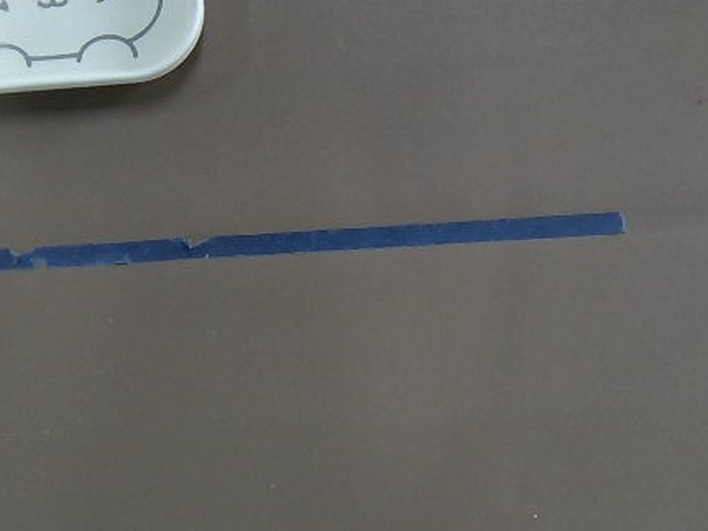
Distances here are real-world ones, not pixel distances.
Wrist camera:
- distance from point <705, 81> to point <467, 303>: 5.8 inches
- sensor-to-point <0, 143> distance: 14.0 inches
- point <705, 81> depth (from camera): 13.1 inches
